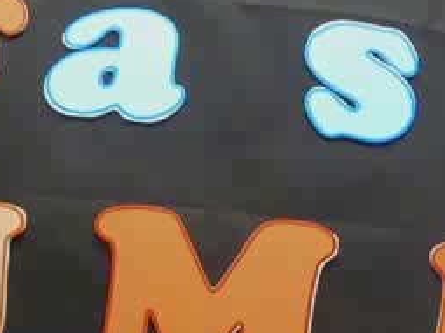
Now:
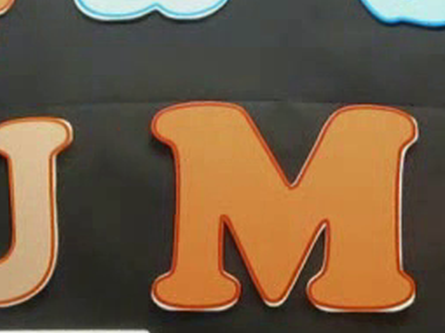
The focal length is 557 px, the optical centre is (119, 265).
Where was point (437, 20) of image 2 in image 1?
[378, 136]
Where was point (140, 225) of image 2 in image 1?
[77, 309]
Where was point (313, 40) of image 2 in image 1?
[255, 151]
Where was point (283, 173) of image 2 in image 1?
[207, 277]
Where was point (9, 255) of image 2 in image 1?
out of view
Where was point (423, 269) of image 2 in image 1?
out of view
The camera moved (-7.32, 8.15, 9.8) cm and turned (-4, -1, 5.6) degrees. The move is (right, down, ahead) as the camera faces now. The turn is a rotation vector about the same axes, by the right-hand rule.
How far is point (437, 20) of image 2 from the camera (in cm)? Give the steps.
Same point in image 1: (378, 136)
Lens distortion: too large to triangulate
Depth ≈ 61.6 cm
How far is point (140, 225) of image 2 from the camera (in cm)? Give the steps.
Same point in image 1: (77, 309)
Lens distortion: too large to triangulate
Depth ≈ 76.2 cm
